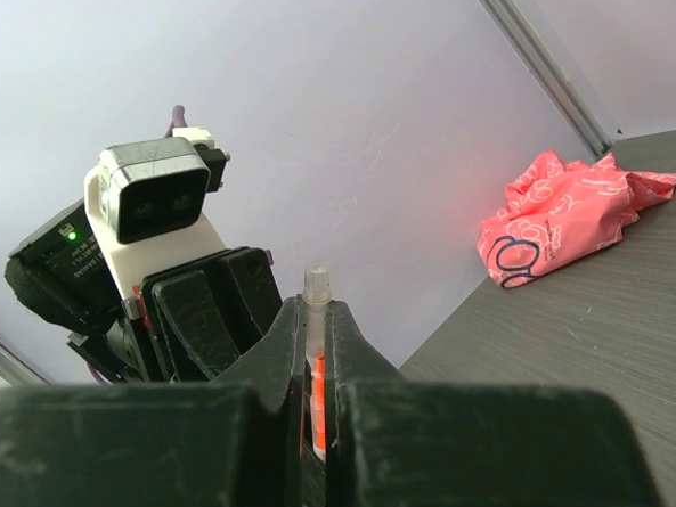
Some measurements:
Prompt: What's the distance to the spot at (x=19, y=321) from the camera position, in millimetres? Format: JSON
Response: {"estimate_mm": 683}

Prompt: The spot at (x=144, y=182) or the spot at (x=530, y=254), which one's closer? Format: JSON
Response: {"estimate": "spot at (x=144, y=182)"}

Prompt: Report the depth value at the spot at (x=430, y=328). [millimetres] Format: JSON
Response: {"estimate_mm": 857}

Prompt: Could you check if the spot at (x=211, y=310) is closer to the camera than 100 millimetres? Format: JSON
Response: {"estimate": false}

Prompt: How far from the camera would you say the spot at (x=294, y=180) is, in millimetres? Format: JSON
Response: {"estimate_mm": 769}

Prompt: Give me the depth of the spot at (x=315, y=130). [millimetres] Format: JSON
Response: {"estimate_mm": 768}

